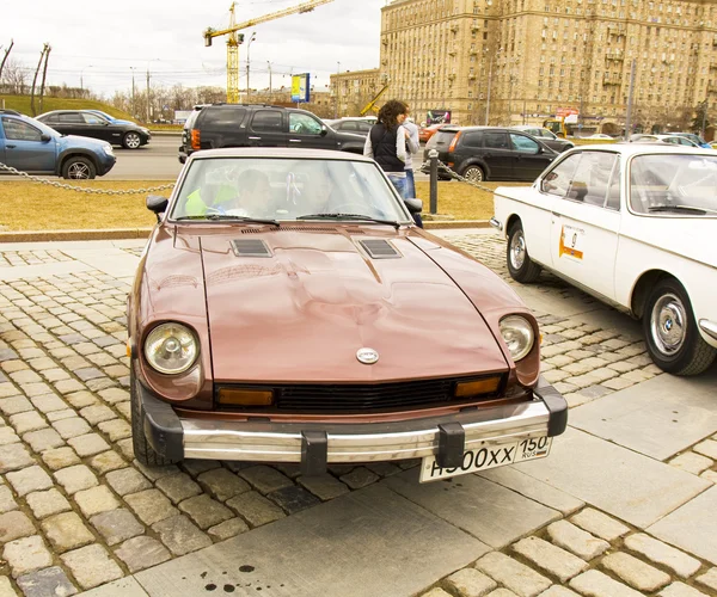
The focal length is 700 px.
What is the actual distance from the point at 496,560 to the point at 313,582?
2.55 ft

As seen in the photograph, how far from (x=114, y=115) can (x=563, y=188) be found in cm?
6173

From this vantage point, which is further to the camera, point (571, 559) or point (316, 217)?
point (316, 217)

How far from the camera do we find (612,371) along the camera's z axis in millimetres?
5355

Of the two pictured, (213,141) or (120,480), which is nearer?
(120,480)

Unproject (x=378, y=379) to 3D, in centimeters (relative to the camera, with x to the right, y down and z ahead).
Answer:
(8, 33, 285)

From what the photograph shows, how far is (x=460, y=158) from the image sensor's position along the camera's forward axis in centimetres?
1855

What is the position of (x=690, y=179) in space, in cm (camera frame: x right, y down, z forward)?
(281, -101, 598)

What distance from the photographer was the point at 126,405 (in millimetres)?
4363

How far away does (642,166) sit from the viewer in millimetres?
6125

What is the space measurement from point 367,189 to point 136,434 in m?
2.31

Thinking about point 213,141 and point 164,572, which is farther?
point 213,141

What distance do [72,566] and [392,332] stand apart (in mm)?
1608

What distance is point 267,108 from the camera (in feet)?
62.6

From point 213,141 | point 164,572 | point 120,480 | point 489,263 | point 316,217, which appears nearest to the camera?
point 164,572

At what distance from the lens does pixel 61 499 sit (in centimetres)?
329

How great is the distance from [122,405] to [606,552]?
9.47 ft

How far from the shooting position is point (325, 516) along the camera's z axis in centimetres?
325

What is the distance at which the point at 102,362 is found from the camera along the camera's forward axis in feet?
16.6

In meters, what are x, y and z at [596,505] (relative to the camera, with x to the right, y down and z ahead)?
(1.16, 1.00, 3.41)

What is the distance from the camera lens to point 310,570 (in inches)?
111

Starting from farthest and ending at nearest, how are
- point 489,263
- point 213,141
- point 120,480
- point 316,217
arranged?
point 213,141 → point 489,263 → point 316,217 → point 120,480

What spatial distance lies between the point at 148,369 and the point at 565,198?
5156mm
